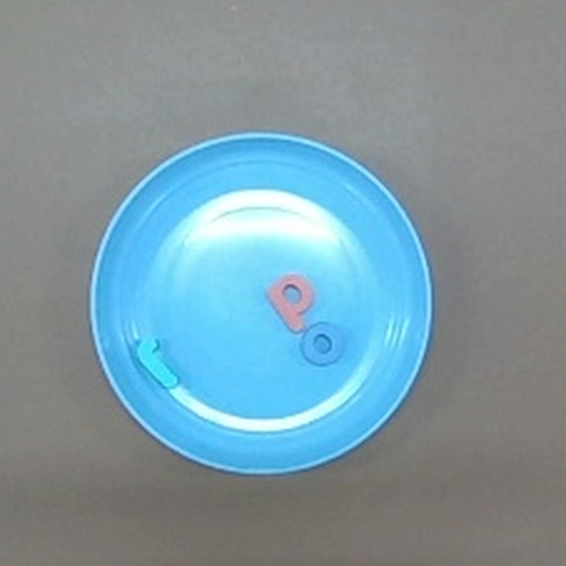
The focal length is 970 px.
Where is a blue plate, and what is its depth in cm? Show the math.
Location: (258, 287)
Edges: (91, 304), (430, 304)
Apparent size = 430 − 91 = 339 px
Actual size ≈ 19.7 cm
Depth = focal length × actual size ÷ apparent size = 970 × 19.7 ÷ 339 = 56.4 cm
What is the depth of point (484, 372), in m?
0.597
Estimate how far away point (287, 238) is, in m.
0.576
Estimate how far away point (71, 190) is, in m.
0.576
